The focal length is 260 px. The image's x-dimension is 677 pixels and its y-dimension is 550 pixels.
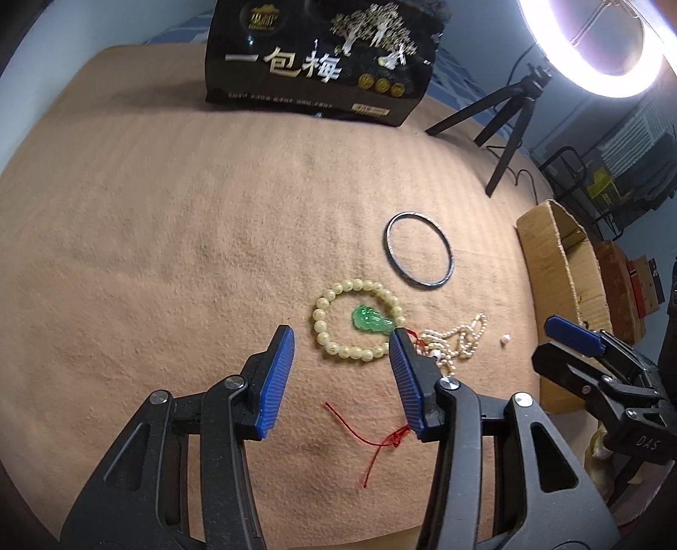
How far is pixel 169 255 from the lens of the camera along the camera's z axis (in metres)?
0.143

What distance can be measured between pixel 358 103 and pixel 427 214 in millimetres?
142

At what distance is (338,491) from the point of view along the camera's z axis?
0.116m

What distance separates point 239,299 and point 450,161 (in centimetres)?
30.5

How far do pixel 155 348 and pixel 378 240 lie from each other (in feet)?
0.574

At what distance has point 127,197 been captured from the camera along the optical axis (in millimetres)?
144

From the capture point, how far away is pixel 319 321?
0.156 meters

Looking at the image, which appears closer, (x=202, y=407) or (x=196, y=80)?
(x=202, y=407)

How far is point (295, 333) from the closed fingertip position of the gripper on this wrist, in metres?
0.034

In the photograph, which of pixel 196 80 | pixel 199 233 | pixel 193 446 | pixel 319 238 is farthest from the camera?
pixel 196 80

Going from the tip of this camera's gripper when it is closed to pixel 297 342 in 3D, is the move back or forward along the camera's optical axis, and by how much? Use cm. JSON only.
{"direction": "forward", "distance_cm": 2.0}

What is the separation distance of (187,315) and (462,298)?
212mm

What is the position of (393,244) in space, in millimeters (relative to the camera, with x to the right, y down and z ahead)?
(44, -18, 206)

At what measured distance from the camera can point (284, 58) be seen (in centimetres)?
17.9

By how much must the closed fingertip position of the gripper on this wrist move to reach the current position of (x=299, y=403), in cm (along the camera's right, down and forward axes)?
(-2.3, 4.4, 0.4)

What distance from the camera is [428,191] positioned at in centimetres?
25.3

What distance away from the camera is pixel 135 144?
0.161 metres

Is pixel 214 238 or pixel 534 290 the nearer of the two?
pixel 214 238

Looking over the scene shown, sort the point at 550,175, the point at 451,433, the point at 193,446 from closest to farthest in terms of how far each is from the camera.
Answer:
the point at 451,433, the point at 193,446, the point at 550,175

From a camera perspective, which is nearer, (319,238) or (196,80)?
(319,238)

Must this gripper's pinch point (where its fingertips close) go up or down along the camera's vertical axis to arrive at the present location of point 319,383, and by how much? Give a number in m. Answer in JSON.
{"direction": "down", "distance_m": 0.034}

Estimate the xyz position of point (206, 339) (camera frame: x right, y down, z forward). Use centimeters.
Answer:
(-7.6, 4.2, 13.2)

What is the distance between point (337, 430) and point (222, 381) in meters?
0.091

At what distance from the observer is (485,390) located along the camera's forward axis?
7.03 inches

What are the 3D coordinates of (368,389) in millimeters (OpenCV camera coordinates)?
(19, 77, 151)

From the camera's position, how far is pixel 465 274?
22.2cm

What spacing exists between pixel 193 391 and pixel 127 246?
0.105m
